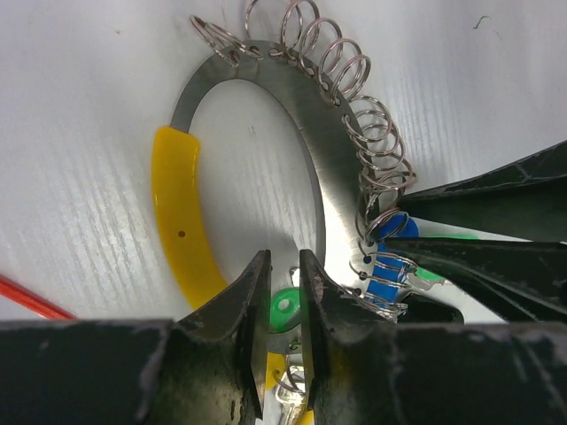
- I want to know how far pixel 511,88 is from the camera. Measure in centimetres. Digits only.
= 17.4
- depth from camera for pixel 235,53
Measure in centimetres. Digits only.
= 13.2
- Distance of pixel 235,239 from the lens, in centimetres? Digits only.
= 14.5
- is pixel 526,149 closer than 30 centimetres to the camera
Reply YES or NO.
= YES
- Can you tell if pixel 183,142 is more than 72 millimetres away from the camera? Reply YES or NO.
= YES
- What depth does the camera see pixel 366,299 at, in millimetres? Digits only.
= 167
